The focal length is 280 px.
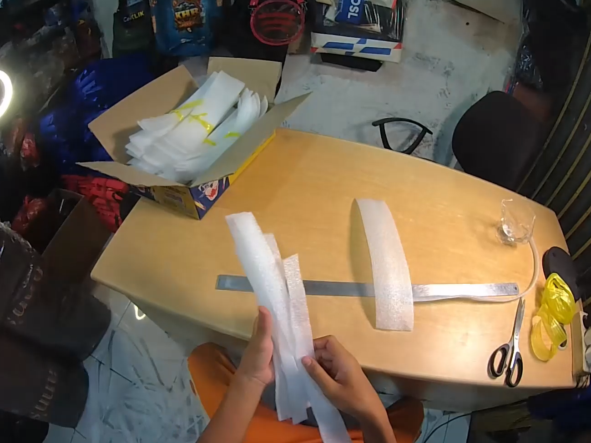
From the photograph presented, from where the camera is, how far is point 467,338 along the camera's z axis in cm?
41.2

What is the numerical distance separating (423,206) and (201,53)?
4.470ft

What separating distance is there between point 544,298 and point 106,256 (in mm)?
981

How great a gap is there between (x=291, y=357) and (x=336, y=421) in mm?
114

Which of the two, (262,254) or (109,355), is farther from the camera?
(109,355)

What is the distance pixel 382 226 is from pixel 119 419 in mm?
1298

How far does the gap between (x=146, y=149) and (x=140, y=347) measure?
1.046 meters

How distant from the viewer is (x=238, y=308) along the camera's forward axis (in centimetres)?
44.4

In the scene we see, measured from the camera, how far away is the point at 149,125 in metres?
0.516

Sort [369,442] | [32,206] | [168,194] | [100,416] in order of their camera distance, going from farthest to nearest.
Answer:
1. [32,206]
2. [100,416]
3. [168,194]
4. [369,442]

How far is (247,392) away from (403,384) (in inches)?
22.14

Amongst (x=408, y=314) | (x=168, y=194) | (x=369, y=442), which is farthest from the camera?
(x=168, y=194)

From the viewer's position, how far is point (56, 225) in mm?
1132

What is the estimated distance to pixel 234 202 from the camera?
60.4cm

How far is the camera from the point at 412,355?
390mm

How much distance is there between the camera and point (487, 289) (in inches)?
18.47

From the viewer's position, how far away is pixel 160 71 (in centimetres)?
143.8

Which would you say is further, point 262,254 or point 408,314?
point 408,314

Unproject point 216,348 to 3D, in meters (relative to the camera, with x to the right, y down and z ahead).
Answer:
(-0.205, 0.324, 0.651)

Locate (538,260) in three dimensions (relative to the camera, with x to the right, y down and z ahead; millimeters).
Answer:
(640, 79, 522)

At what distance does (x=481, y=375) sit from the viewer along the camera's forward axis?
36.0 cm

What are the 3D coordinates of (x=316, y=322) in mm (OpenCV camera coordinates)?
(35, 161, 428)
